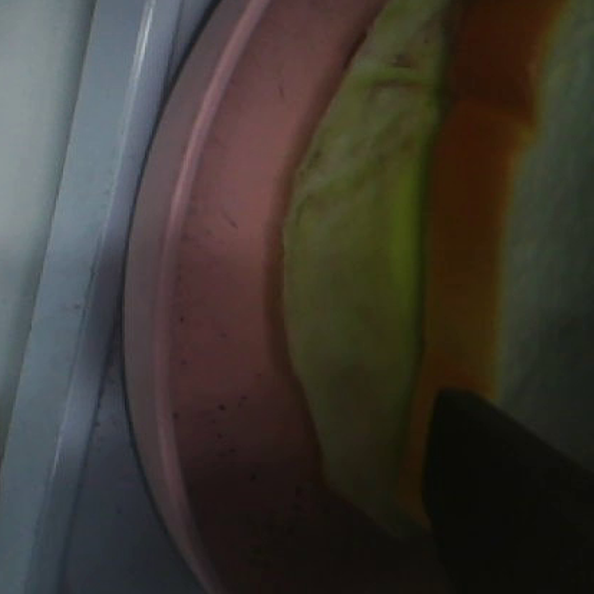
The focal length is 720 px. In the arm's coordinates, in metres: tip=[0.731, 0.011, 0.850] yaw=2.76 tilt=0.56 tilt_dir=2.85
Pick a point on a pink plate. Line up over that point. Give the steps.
Pink plate: pixel (283, 555)
Going straight down, the gripper lands at: (143, 381)
Gap right in the image ≈ 0.039 m
Gap up in the image ≈ -0.061 m
Image right, in the arm's axes = (cos(yaw), sin(yaw)) = (cos(2.76), sin(2.76)) = (-0.928, 0.372)
Image up, in the arm's axes = (-sin(yaw), cos(yaw)) = (-0.372, -0.928)
Move = gap right × image right + gap up × image up = 0.039 × (-0.928, 0.372) + (-0.061) × (-0.372, -0.928) = (-0.014, 0.071) m
New position = tip + move = (0.731, 0.011) + (-0.014, 0.071) = (0.717, 0.082) m
Distance to move = √((-0.014)² + 0.071²) = 0.072 m
Lined up already (within 0.02 m)? 0.072 ≥ 0.02, so no
